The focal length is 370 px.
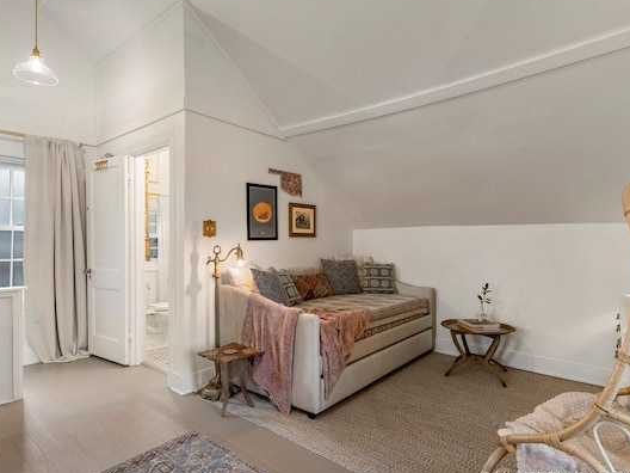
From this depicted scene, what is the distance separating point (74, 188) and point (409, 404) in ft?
13.0

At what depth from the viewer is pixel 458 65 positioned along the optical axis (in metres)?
2.77

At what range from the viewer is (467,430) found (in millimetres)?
2463

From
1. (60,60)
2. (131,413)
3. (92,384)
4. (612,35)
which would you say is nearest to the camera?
(612,35)

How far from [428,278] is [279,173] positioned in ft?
7.08

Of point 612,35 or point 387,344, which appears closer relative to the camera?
point 612,35

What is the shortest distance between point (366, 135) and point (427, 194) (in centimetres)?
95

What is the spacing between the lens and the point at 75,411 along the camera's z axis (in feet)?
9.02

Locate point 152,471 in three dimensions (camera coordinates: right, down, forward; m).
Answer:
(-0.89, 1.29, 2.02)

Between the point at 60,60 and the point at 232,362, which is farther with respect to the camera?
the point at 60,60

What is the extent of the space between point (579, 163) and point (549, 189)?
0.36 meters

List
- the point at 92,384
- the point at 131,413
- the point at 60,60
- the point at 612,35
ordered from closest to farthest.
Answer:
the point at 612,35 → the point at 131,413 → the point at 92,384 → the point at 60,60

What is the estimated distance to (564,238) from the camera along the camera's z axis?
3.52 m

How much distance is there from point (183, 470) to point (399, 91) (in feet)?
10.3

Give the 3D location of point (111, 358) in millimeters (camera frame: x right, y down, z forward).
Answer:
(-2119, 1275, 3844)

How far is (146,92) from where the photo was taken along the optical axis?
356 cm

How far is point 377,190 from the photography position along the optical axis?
4.29 metres

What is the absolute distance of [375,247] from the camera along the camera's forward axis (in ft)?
16.2

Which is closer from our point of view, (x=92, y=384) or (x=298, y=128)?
(x=92, y=384)

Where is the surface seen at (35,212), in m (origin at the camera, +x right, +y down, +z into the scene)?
(-2.83, -0.25, 3.74)

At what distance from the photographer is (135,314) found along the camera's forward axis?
3735 mm

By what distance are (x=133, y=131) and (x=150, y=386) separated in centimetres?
245

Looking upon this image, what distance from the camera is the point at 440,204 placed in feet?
13.2
